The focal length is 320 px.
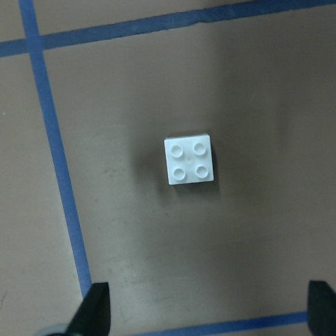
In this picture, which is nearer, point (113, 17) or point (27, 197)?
point (113, 17)

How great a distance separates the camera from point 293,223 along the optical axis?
24.6 centimetres

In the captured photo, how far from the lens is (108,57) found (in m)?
0.235

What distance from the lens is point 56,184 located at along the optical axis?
0.251 m

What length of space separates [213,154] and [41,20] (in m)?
0.155

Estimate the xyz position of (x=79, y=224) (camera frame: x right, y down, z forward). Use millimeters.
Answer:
(-68, 44, 255)

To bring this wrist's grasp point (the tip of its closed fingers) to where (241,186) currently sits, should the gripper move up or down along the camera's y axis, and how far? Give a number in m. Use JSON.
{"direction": "up", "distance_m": 0.044}

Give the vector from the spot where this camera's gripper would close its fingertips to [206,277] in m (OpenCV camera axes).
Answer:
(0.009, 0.029, 0.097)

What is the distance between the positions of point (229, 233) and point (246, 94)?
0.107 metres

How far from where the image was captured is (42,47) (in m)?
0.236

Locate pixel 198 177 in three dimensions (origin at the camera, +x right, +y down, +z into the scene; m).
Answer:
(0.021, 0.007, 0.222)

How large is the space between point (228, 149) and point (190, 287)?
11.4cm

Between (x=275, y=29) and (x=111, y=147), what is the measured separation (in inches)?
5.70

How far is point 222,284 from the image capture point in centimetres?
25.6

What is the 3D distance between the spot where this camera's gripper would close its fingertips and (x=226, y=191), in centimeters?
9.8

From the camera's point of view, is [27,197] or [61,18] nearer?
[61,18]

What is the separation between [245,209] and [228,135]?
5.8 centimetres

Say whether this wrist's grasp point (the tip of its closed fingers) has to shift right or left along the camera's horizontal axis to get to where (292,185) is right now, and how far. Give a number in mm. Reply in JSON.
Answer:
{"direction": "right", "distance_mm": 73}

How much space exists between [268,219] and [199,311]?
0.307 feet

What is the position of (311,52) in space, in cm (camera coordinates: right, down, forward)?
(10.2, -8.2, 22.6)

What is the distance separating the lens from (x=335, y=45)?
224mm

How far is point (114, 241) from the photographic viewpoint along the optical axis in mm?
256

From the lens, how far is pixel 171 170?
22.5 centimetres

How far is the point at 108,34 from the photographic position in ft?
0.762
